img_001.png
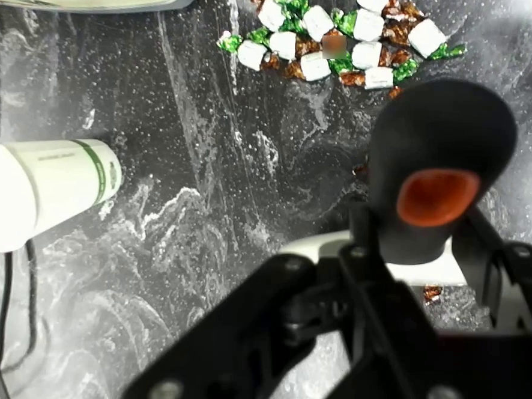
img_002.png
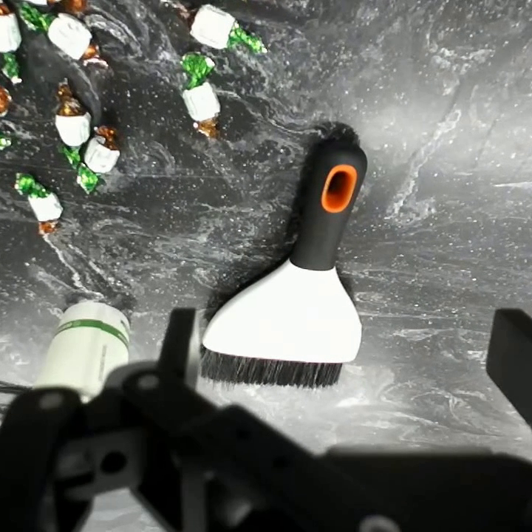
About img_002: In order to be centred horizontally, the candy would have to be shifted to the right.
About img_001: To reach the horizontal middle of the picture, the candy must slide left.
